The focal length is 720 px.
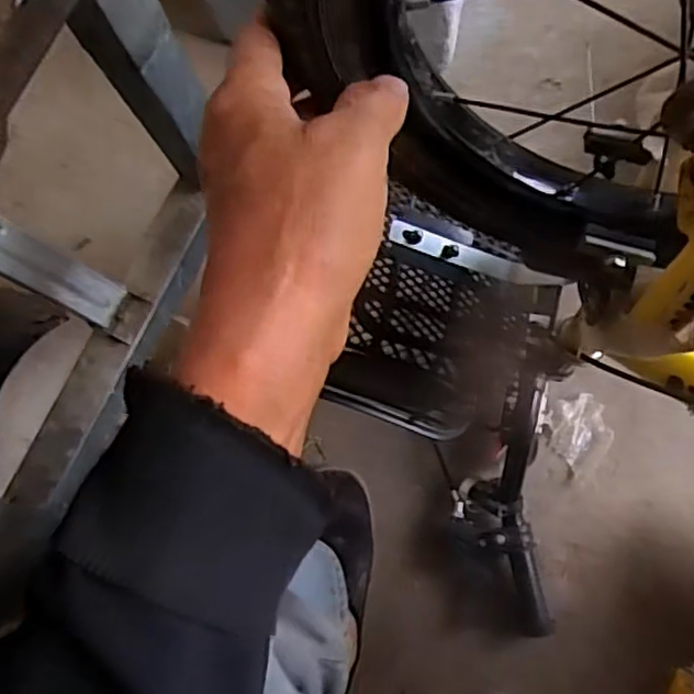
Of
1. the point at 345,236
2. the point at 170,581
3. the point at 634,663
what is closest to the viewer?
the point at 170,581

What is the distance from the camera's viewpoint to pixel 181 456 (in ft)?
0.69

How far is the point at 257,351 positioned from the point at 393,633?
0.56 metres

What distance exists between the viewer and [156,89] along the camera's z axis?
0.37 meters

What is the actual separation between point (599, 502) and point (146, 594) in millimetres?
618

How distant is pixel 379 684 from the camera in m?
0.69

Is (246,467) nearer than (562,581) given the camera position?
Yes

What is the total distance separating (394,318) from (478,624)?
390 mm

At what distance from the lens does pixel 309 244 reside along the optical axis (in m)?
0.22

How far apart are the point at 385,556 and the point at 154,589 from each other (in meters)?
0.53

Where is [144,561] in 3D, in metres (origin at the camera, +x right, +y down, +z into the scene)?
(-0.056, 0.060, 0.204)

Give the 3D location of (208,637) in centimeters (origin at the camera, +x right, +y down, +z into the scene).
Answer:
(-4.0, 8.5, 21.3)

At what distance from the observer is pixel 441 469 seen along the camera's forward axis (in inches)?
28.73

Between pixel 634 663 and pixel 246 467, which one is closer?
pixel 246 467

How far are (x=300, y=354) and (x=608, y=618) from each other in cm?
61.9

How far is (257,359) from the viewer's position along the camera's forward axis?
0.21 m

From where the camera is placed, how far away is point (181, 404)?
0.692ft

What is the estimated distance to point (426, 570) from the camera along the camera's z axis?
2.304ft

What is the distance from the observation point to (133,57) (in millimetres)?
349

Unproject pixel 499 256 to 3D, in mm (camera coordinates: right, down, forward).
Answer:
(104, -61, 481)

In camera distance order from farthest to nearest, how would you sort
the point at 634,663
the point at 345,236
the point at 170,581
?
1. the point at 634,663
2. the point at 345,236
3. the point at 170,581

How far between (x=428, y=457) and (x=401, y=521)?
71 millimetres

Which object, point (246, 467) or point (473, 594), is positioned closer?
point (246, 467)
